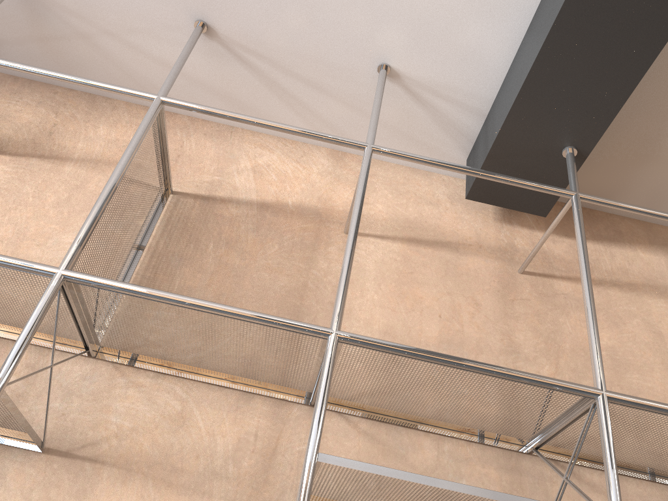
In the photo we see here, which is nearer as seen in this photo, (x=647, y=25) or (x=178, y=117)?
(x=647, y=25)

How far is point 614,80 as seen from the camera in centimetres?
145

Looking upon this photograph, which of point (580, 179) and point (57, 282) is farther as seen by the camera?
point (580, 179)

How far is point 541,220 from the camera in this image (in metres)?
1.98

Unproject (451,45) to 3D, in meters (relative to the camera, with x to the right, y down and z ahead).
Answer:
(0.34, -0.58, 1.65)

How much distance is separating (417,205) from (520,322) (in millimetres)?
506

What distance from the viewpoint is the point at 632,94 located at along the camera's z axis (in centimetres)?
168

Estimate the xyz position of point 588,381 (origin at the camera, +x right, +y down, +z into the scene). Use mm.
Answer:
(715, 372, 1628)

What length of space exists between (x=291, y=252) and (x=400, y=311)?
37 cm

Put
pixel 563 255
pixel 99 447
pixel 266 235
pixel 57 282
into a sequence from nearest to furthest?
pixel 57 282
pixel 99 447
pixel 266 235
pixel 563 255

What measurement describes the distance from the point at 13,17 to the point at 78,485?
1435 mm

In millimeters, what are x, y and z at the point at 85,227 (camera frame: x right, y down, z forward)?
(-528, -47, 1227)

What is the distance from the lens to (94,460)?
1.31 m

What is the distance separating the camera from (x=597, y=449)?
141 centimetres

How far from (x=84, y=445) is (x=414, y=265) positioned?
1020 mm

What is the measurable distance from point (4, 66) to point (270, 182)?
0.80 metres

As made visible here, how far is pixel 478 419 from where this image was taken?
1395 millimetres

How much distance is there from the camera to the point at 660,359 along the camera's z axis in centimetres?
171

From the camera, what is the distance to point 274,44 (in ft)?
5.72

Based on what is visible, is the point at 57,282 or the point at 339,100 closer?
the point at 57,282

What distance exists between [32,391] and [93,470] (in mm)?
253

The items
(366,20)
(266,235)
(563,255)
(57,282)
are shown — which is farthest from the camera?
(563,255)

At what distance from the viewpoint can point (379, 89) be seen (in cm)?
166
